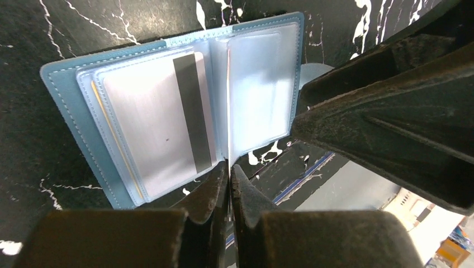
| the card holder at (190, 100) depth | 15.4 centimeters. |
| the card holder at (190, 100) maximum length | 16.1 centimeters. |
